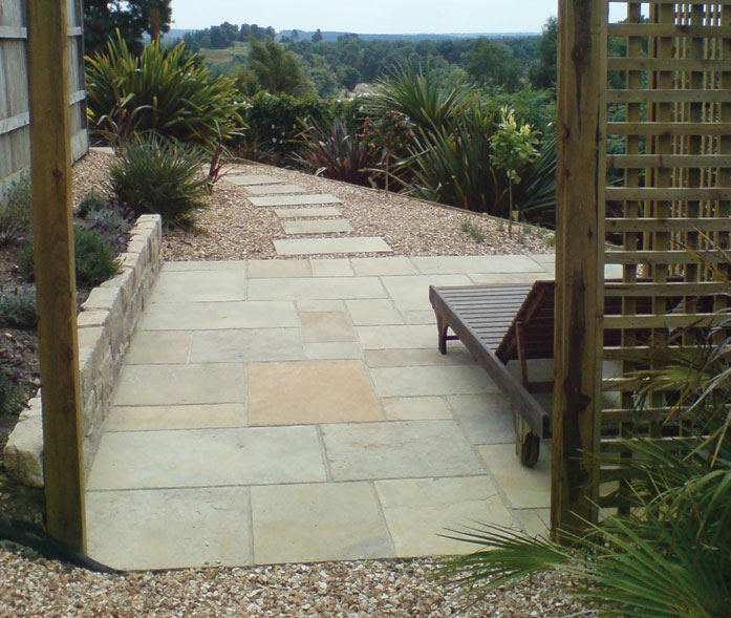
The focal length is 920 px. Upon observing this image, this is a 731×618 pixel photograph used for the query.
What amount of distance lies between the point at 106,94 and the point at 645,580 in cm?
1034

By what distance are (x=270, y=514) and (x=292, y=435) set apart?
0.75m

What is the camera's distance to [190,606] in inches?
103

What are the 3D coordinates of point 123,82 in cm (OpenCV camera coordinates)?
(-290, -271, 1099)

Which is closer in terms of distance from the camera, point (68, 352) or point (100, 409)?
point (68, 352)

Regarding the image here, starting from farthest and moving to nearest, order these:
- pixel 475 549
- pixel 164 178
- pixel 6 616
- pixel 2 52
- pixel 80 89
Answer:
pixel 80 89
pixel 164 178
pixel 2 52
pixel 475 549
pixel 6 616

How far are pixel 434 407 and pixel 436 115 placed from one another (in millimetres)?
7795

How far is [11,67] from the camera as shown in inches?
263

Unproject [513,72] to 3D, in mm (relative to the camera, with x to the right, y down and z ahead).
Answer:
(4329, -6909, 26922)

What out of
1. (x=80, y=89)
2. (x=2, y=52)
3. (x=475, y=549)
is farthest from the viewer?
(x=80, y=89)

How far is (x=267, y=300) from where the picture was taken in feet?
20.1

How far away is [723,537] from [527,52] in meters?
30.7

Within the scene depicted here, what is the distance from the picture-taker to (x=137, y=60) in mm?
11406

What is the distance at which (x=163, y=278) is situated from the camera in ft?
21.8

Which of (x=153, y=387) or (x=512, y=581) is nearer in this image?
(x=512, y=581)

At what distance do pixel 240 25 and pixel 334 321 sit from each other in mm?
41003

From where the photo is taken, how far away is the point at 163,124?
35.5 feet

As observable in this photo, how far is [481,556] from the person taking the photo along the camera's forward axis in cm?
242

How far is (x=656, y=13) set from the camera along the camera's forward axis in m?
2.82

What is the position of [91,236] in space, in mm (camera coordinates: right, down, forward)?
(-1570, -415, 5273)

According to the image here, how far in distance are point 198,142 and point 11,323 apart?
279 inches

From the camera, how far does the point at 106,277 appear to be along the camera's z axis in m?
5.09

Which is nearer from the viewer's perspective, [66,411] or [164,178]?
[66,411]
